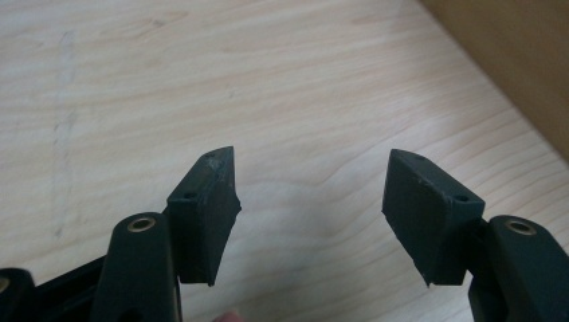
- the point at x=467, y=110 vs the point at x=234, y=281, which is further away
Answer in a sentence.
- The point at x=467, y=110 sits farther back.
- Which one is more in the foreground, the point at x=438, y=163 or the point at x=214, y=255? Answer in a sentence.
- That's the point at x=214, y=255.
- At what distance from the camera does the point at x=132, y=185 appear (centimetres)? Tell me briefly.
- 14.3cm from the camera.
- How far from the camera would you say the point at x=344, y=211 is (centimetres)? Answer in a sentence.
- I'd say 13.4cm.
